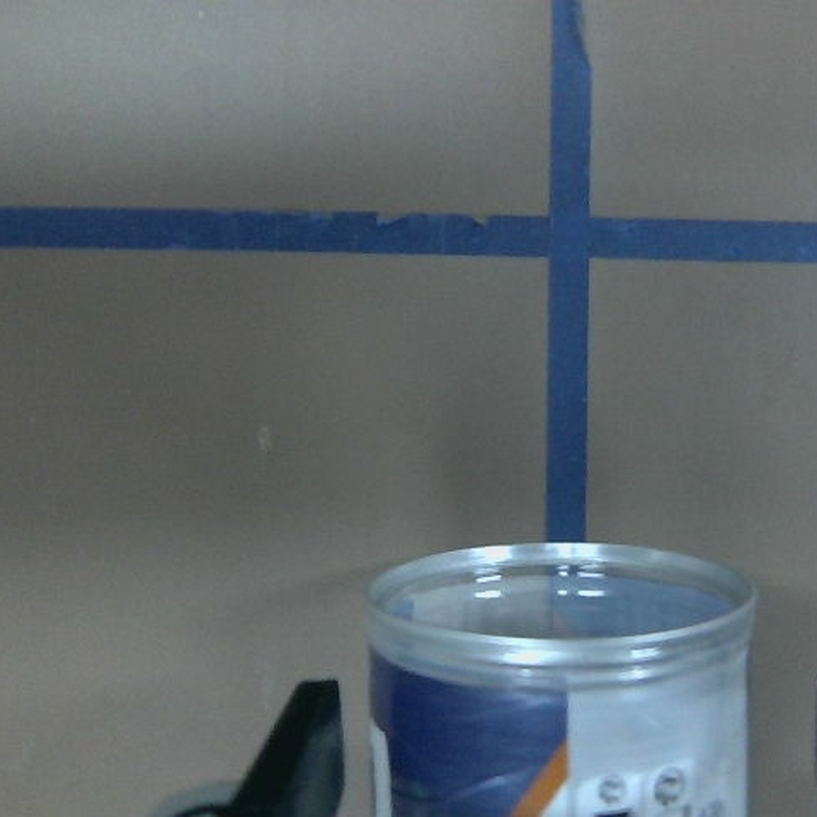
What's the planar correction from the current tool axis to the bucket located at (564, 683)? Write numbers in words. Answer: Left zero centimetres, up two centimetres
